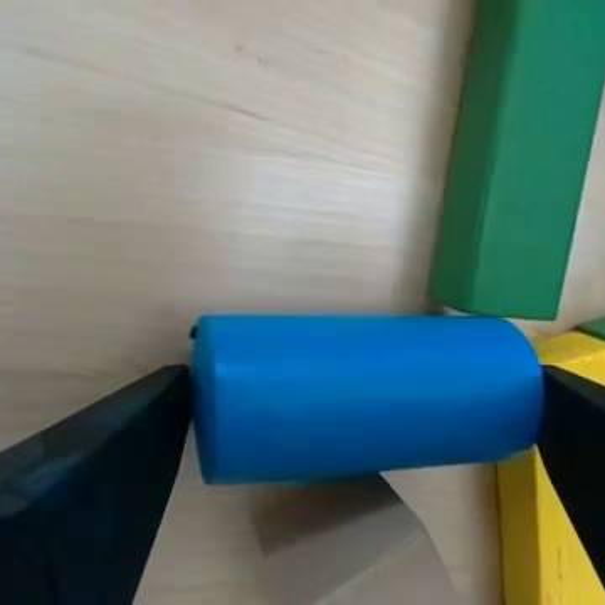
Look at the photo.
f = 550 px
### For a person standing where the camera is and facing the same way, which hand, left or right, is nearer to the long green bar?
right

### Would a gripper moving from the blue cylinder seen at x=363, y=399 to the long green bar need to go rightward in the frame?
yes

